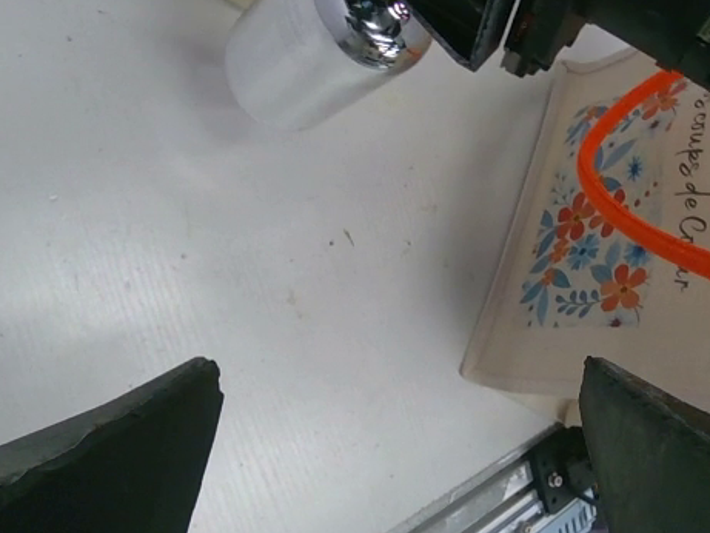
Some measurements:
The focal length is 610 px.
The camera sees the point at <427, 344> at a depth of 0.502 m.
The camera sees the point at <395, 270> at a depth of 0.491 m.
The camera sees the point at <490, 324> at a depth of 0.531 m.
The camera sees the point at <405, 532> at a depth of 0.481 m.
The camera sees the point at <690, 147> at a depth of 0.426 m.
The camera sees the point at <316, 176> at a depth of 0.460 m.
